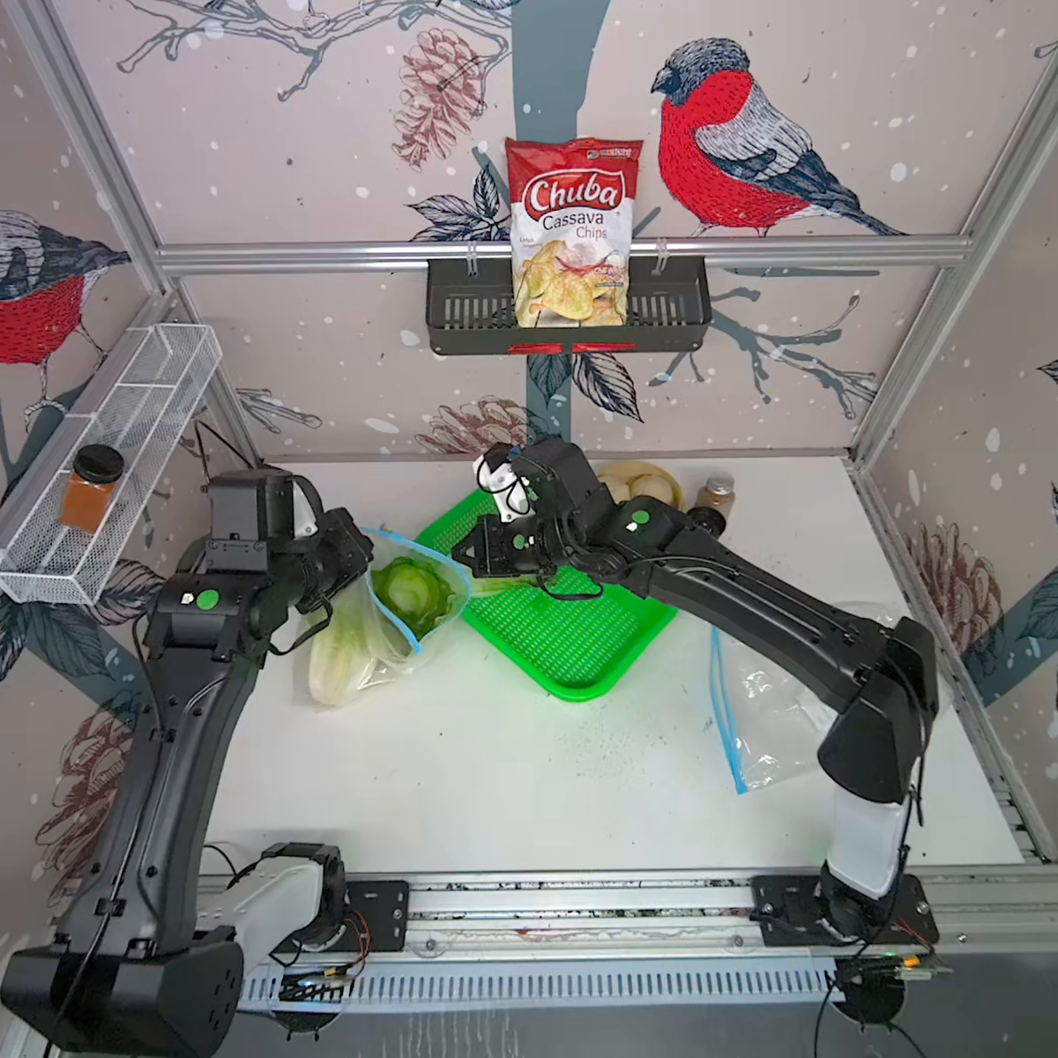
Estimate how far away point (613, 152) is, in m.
0.859
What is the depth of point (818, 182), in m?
0.911
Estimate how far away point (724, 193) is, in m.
0.925
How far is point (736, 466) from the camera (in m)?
1.235
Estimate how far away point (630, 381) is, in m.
1.184
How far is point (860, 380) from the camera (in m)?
1.188
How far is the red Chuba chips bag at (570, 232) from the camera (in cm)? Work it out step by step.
Actual size ≈ 16.8 cm
Opposite edges: (510, 232), (631, 232)
Apparent size = 631 - 510 = 121 px
Focal length ≈ 640 px
Distance from the camera = focal length · actual size / apparent size = 640 · 16.8 / 121 = 88.9 cm
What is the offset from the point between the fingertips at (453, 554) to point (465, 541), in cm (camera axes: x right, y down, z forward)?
1.6, -1.6, -2.3
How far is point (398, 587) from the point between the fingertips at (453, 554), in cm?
10.9
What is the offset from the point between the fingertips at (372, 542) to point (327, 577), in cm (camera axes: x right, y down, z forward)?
-1.4, 2.7, -12.1
